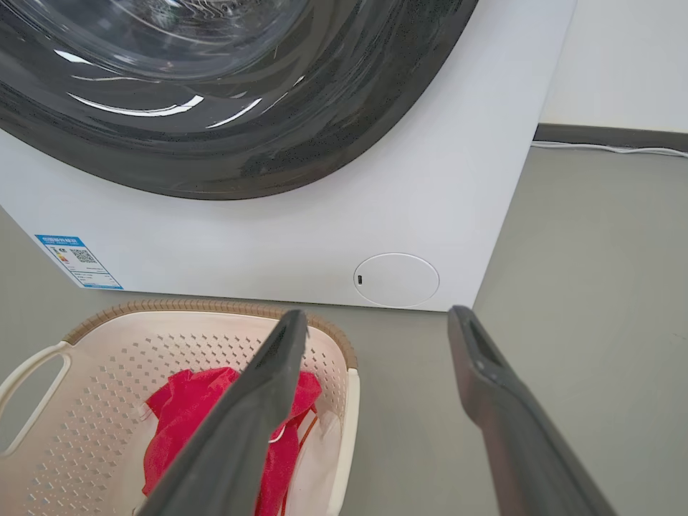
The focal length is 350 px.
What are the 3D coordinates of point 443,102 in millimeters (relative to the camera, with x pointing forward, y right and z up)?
(310, 87, 134)

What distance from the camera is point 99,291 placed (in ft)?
2.018

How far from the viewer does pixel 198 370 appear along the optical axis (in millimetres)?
448

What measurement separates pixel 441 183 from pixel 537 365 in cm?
27.6

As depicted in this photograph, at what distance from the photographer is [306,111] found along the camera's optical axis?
31.6cm

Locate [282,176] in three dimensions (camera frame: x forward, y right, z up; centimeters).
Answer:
(35.7, -5.9, 7.9)

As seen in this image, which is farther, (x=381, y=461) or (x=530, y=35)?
(x=381, y=461)

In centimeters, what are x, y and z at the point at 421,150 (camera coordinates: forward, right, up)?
(34.7, 7.5, 10.5)

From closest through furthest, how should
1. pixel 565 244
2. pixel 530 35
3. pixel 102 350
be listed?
pixel 530 35, pixel 102 350, pixel 565 244

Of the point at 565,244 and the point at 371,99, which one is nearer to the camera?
the point at 371,99

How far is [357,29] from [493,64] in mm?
110

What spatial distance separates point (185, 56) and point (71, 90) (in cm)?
11.0

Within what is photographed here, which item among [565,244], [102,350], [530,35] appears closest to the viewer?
[530,35]

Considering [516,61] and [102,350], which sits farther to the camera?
[102,350]

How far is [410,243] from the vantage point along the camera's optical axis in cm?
44.1

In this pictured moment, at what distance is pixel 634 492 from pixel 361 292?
394 mm

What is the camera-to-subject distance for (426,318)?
0.516 meters

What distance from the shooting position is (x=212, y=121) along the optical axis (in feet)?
1.093

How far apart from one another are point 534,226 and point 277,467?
57.0 centimetres

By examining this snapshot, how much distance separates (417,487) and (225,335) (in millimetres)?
271

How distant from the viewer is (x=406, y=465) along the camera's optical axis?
1.229ft

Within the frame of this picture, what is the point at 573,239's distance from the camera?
594 millimetres

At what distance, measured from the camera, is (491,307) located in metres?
0.513
